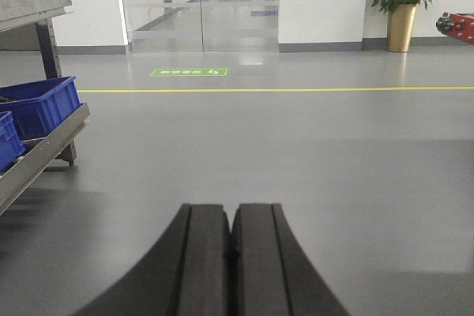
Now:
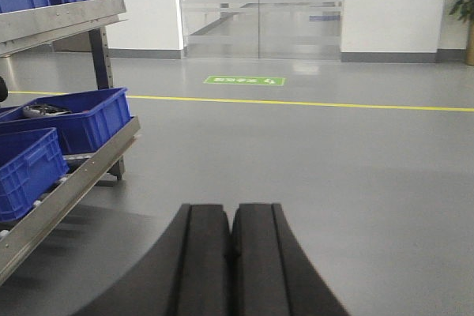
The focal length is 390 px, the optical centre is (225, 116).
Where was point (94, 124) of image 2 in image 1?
[46, 108]
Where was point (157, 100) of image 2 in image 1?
[105, 93]
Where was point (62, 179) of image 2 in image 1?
[19, 158]
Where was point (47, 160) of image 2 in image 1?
[5, 140]
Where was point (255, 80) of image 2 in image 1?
[200, 72]
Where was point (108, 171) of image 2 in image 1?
[60, 156]
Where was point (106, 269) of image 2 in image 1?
[65, 239]
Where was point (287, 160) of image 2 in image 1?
[230, 139]
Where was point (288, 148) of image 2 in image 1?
[230, 129]
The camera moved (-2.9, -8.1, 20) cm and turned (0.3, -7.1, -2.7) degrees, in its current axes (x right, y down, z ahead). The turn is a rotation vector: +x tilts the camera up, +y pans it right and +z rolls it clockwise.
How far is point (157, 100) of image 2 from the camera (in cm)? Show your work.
Match in image 1: (105, 93)
Lens distortion: small
Without the rotation = (105, 93) rotated by (-0.3, 7.1, 2.7) degrees = (157, 91)
Shift in y = 91 − 100 = -9 px, too small to triangulate
Depth by eye ≈ 311.7 cm
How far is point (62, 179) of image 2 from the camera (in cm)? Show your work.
Match in image 1: (19, 158)
Lens distortion: small
Without the rotation = (19, 158) rotated by (-0.3, 7.1, 2.7) degrees = (76, 150)
Shift in y = 150 − 179 = -29 px
Pixels from centre = 150 − 116 = 34 px
Depth = (focal length × move down − pixels from centre × move ahead) ÷ shift = (390 × (-8.1) − 34 × 20) ÷ (-29) = (-3159 − 680) ÷ (-29) = -3839 ÷ (-29) = 132.4 cm
